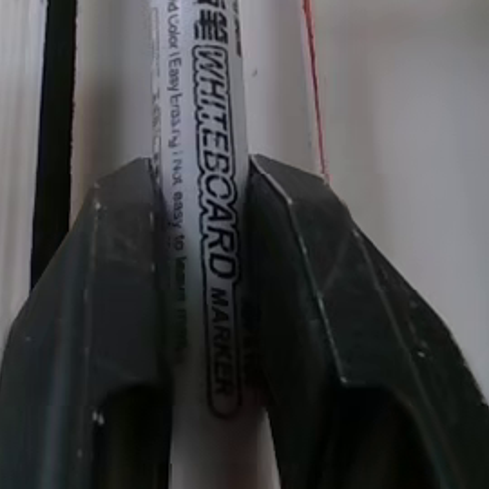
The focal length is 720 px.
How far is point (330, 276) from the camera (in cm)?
7.0
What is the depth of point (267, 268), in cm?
8.2
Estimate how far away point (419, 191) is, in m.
0.12
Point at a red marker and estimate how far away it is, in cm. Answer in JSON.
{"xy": [220, 462], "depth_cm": 8.0}
